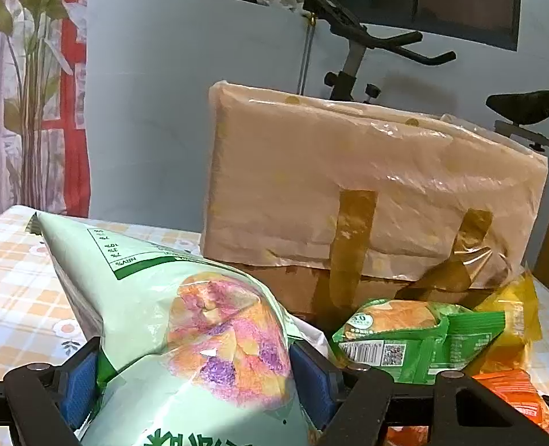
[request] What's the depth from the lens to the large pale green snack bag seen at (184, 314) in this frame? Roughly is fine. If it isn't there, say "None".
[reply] 12 centimetres.
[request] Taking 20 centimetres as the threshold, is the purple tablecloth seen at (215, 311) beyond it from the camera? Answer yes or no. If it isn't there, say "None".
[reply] None
